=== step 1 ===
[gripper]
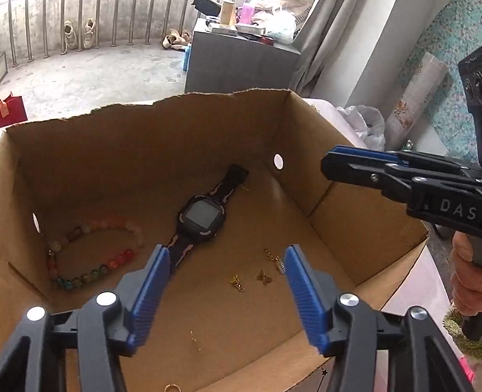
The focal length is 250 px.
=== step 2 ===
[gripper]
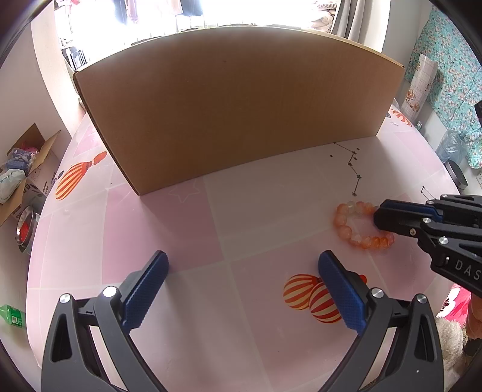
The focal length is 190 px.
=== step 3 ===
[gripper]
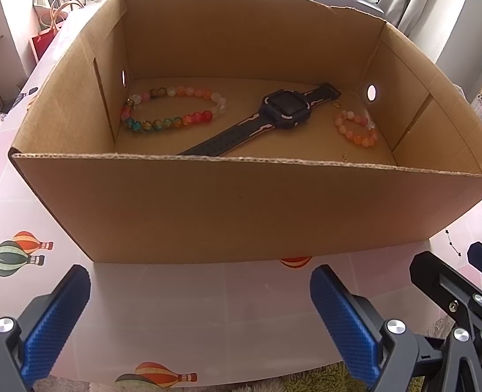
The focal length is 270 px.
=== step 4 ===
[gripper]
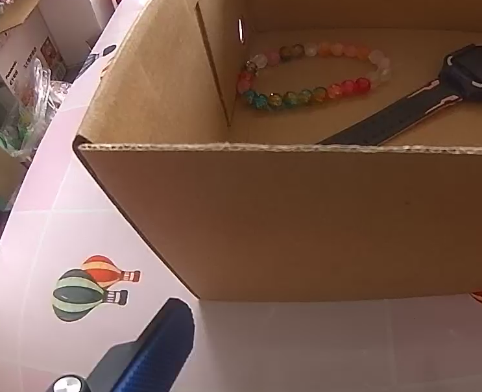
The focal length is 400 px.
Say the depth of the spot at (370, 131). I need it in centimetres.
It's roughly 21.2 centimetres from the lens.
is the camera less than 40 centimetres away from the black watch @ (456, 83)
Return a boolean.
True
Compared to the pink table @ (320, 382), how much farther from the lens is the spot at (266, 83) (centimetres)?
9.5 centimetres, approximately.
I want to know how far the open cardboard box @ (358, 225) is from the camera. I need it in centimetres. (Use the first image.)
Maybe 22.8 centimetres.
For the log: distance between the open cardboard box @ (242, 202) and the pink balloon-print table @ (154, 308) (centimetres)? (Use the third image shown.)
That's roughly 9.9 centimetres.
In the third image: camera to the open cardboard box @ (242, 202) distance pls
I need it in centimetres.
Roughly 10.4 centimetres from the viewpoint.
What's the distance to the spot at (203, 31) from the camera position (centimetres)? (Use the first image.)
Close to 96.7 centimetres.
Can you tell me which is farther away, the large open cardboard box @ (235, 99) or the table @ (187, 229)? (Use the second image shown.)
The table sits farther back.
